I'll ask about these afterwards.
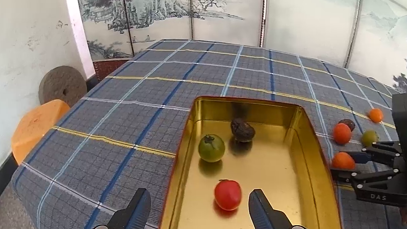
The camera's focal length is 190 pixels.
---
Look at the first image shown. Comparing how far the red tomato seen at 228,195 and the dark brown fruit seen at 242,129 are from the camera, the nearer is the red tomato.
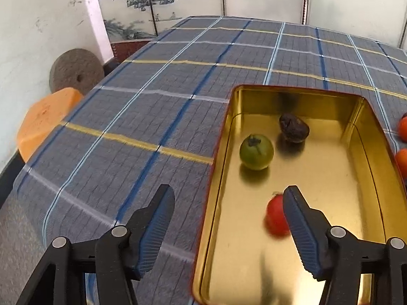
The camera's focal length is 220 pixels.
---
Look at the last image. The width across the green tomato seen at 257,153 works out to 0.035 m.
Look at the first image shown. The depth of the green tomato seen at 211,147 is 0.239 m.
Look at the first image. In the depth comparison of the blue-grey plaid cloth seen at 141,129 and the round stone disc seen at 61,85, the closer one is the blue-grey plaid cloth.
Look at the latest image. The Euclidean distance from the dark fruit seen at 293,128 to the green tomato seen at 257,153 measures 0.057 m.
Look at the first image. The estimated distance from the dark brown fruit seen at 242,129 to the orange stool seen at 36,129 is 0.794 m.
